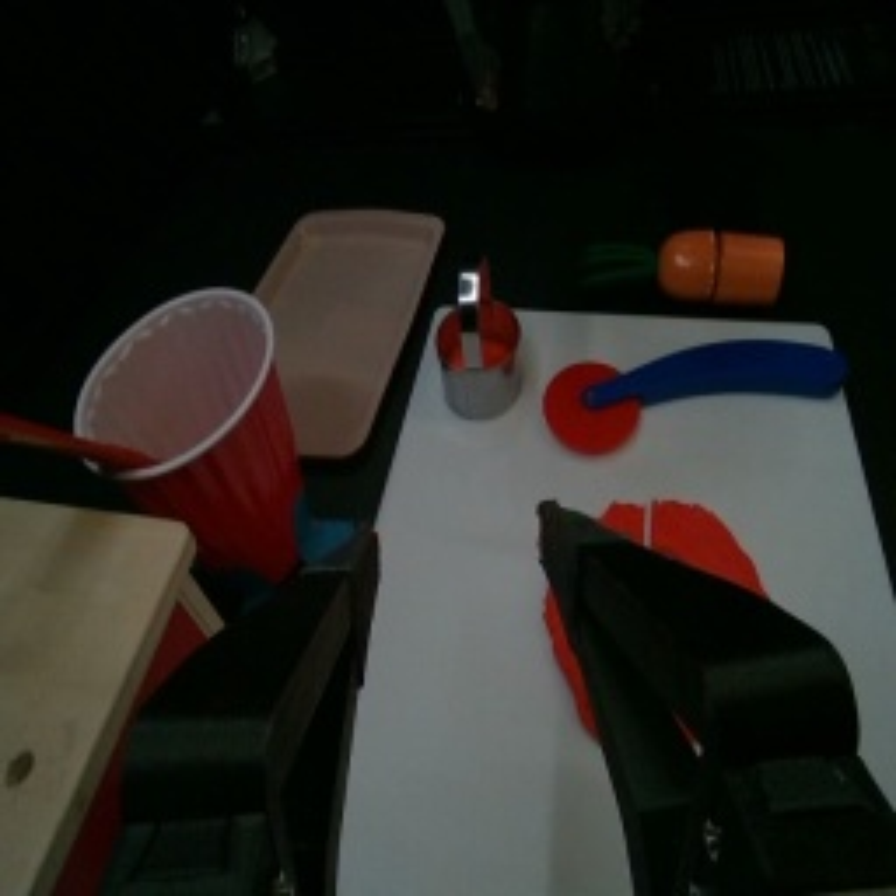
Please tell me the depth of the small metal cup at 477,351 as seen from the camera.
=> 296 mm
Please tell me the depth of the white cutting board at 474,771 as seen from the camera.
=> 230 mm
Please tell me the depth of the pink tray at 344,292 as seen from the camera.
=> 407 mm
Quick check: width of the small metal cup at 477,351?
=> 46 mm
